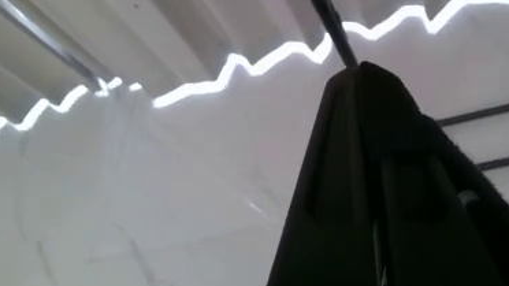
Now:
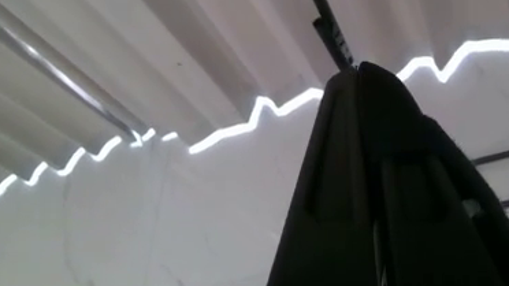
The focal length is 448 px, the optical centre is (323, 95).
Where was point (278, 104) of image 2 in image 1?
[252, 62]
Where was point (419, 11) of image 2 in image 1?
out of view
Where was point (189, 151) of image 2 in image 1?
[154, 104]
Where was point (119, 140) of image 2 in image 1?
[84, 89]
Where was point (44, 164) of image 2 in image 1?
[2, 119]
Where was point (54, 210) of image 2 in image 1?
[9, 166]
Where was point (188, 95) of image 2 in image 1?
[153, 41]
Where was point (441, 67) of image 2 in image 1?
[431, 17]
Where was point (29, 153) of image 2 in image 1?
out of view
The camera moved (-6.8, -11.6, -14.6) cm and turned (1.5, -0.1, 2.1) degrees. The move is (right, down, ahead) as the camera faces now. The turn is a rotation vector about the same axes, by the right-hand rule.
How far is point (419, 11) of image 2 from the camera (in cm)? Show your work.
In image 1: out of view, so can't triangulate
Estimated depth ≈ 138.3 cm
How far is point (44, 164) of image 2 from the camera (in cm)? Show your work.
In image 1: (2, 119)
Lens distortion: small
Corrected for the turn = (2, 119) rotated by (-1.5, 0.1, -2.1) degrees = (4, 142)
Parallax in x = 4 - 44 = -40 px
Pixels from centre = 4 - 323 = -319 px
Depth = (focal length * move right - pixels from centre * move ahead) / parallax = (448 * (-6.8) - (-319) * (-14.6)) / (-40) = (-3046.4 - 4657.4) / (-40) = -7703.8 / (-40) = 192.6 cm
